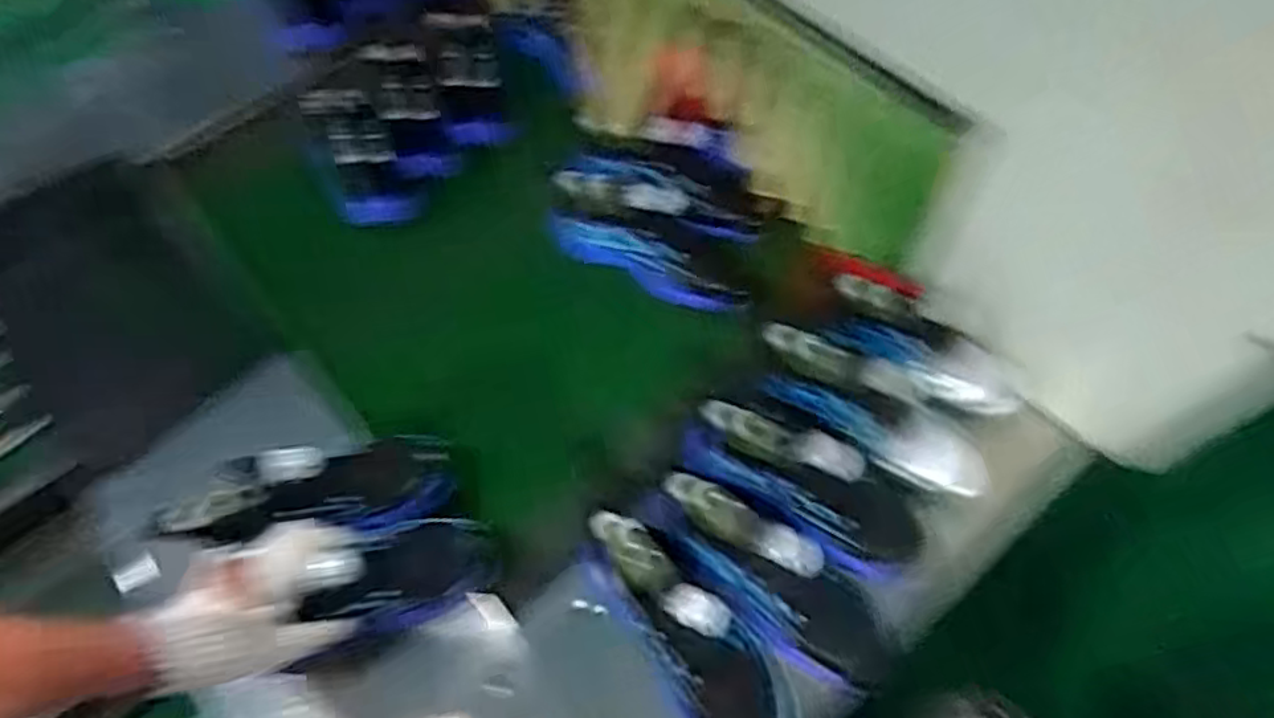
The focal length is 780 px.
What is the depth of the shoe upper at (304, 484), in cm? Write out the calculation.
Endpoints: (154, 515), (458, 485)
Physical size ≈ 27.8 cm
Apparent size = √((458 − 154)² + (515 − 485)²) = 305 px
Depth = focal length × physical size ÷ apparent size = 780 × 27.8 ÷ 305 = 71.1 cm
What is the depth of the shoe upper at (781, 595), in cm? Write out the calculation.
Endpoints: (654, 489), (886, 670)
Physical size ≈ 24.9 cm
Apparent size = √((886 − 654)² + (670 − 489)²) = 294 px
Depth = focal length × physical size ÷ apparent size = 780 × 24.9 ÷ 294 = 66.1 cm
